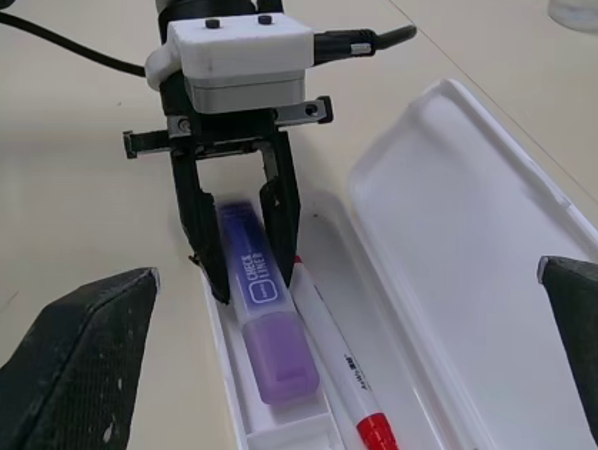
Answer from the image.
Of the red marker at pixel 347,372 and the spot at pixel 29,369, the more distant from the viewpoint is the red marker at pixel 347,372.
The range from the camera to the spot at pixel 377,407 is 247mm.
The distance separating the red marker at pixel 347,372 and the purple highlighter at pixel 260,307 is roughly 50mm.
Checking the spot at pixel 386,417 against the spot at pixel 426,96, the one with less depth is the spot at pixel 386,417.
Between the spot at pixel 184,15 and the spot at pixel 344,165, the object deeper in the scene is the spot at pixel 344,165.
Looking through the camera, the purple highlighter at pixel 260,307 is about 262mm away.
